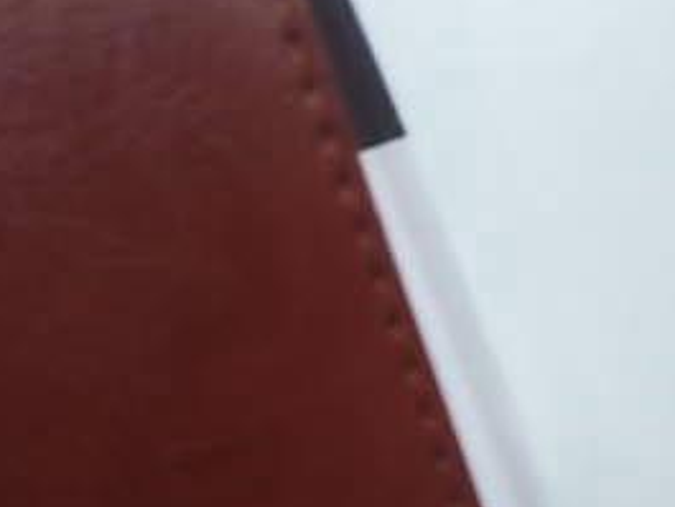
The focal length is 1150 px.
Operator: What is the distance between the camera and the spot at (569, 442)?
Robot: 164 mm
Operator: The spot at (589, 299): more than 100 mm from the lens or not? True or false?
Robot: true
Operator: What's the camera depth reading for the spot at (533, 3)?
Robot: 177 mm
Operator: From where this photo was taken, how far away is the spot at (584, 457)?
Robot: 165 mm
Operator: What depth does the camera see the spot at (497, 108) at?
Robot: 170 mm
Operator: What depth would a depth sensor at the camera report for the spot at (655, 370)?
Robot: 174 mm
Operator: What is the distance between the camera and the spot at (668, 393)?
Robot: 174 mm
